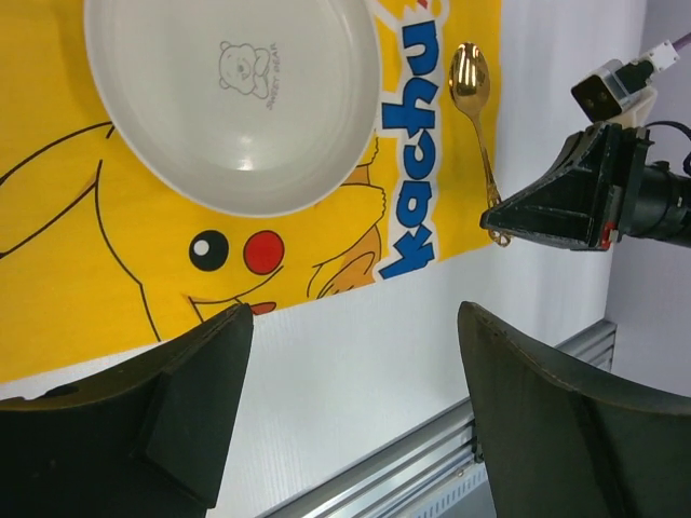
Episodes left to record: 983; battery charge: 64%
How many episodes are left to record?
There are 983 episodes left to record.
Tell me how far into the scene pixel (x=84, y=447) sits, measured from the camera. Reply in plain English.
Depth: 5.9 cm.
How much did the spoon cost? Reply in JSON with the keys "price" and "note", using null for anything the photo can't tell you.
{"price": null, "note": "The photo can't show what the spoon cost."}
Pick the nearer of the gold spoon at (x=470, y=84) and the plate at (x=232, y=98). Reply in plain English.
That's the plate.
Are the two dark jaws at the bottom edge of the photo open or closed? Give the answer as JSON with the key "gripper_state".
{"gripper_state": "open"}
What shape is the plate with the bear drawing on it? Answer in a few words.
Round
